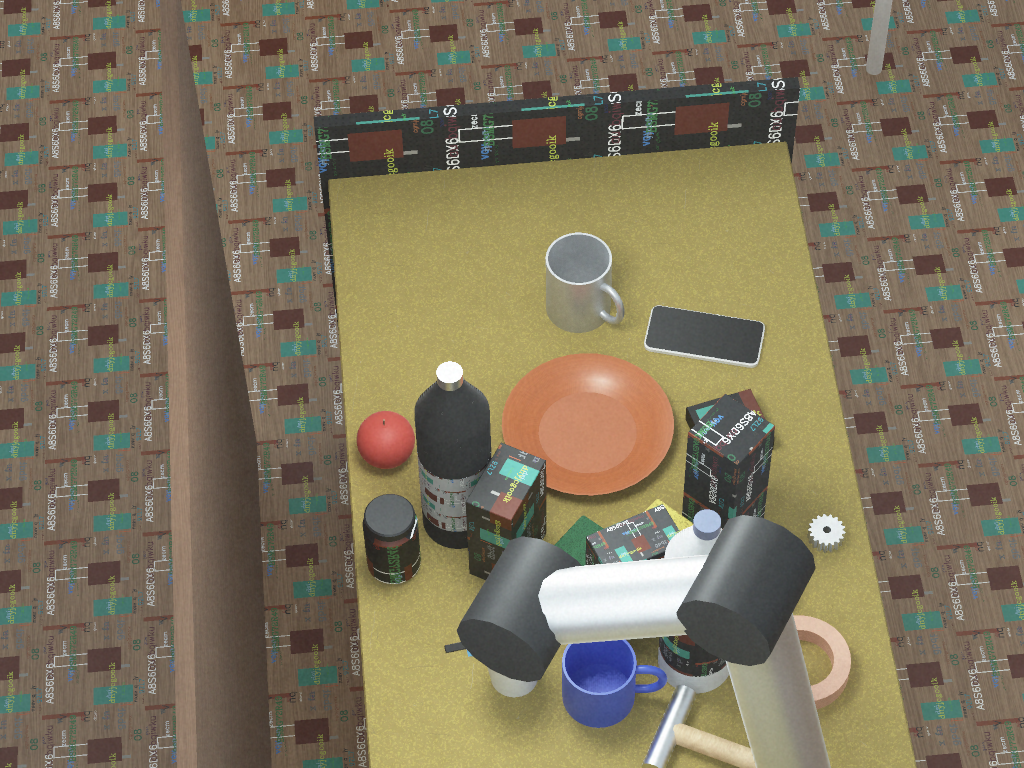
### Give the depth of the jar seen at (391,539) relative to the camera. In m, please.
Close to 3.02 meters.

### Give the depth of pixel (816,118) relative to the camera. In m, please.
Close to 4.38 meters.

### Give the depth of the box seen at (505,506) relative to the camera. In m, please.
Close to 2.97 meters.

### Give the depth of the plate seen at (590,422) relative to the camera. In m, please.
Close to 3.23 meters.

